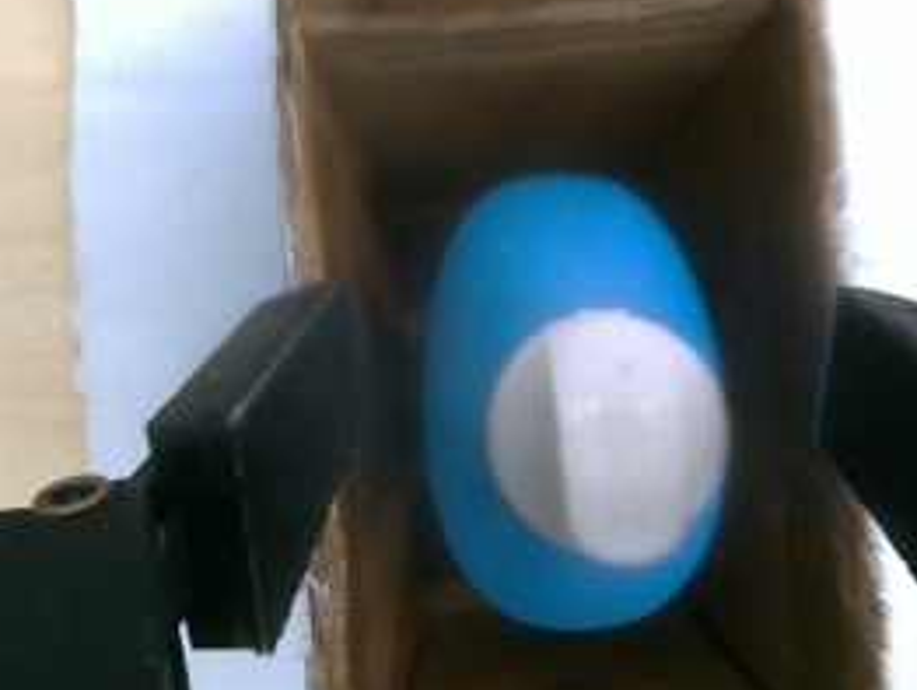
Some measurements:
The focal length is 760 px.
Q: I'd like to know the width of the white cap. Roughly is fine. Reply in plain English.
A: 32 mm, roughly.
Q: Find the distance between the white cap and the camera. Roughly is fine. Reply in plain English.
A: 95 mm, roughly.
